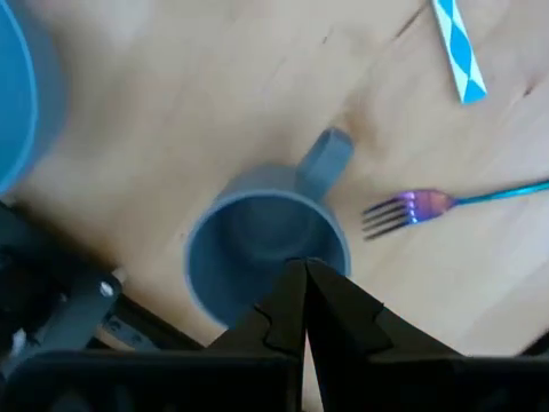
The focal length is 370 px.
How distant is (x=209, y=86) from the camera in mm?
244

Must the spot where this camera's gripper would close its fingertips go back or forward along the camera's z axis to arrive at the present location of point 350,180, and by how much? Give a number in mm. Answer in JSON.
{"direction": "forward", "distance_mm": 150}

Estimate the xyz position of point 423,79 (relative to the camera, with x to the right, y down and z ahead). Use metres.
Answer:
(0.095, -0.081, 0.242)

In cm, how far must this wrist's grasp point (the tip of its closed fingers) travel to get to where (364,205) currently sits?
16.6

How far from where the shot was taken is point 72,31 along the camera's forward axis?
236 millimetres

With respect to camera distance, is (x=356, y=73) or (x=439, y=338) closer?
(x=356, y=73)

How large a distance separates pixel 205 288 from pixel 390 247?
14.3cm

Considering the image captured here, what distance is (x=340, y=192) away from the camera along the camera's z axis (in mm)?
262

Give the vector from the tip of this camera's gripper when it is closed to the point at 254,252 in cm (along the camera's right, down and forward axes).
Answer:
(-2.0, 1.4, 16.3)

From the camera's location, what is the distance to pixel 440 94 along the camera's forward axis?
0.802 ft

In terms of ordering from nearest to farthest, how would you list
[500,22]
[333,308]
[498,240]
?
[333,308] < [500,22] < [498,240]

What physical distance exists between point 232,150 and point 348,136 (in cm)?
7.9

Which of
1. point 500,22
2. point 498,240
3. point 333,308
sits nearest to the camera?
point 333,308

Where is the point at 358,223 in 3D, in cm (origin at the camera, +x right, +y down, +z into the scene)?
(5.9, 1.3, 26.7)

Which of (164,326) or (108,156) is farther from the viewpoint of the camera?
(164,326)

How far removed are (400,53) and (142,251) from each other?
0.740 feet

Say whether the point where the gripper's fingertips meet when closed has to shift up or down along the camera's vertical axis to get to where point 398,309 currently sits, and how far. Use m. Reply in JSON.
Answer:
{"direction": "down", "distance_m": 0.058}

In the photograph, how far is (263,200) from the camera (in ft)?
0.864

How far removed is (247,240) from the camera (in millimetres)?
271

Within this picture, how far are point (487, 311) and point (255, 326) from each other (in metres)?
0.281

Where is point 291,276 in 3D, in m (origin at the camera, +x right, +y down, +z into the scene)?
(0.004, 0.017, 0.089)

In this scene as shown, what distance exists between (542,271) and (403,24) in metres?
0.202

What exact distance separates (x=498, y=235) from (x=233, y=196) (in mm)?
204

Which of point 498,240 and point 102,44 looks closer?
point 102,44

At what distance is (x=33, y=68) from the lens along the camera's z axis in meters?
0.176

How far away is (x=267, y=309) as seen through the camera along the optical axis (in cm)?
7.1

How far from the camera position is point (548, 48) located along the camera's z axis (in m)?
0.237
